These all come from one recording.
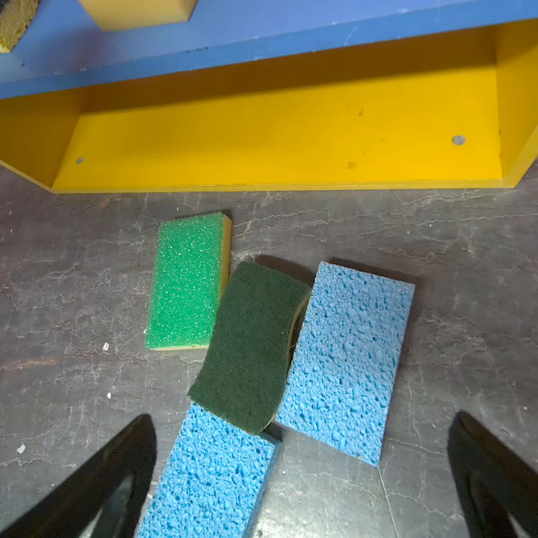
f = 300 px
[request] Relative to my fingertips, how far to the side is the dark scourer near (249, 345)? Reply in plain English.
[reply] Roughly 1.3 inches left.
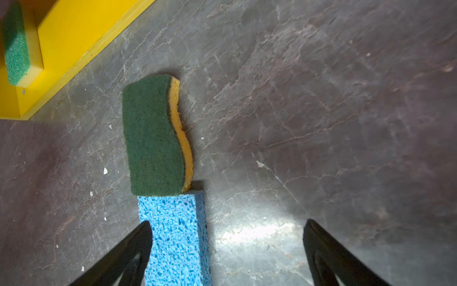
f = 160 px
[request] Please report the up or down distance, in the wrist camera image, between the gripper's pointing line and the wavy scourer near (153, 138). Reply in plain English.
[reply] The wavy scourer near (153, 138) is 0.7 inches up.
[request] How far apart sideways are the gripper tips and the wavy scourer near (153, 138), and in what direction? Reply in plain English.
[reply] Should be 2.7 inches left.
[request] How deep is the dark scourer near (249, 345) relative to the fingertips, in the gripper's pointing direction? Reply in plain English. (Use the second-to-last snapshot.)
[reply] 4.7 inches ahead.
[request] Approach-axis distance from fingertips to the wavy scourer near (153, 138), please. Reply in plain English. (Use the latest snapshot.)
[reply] Around 3.1 inches forward.
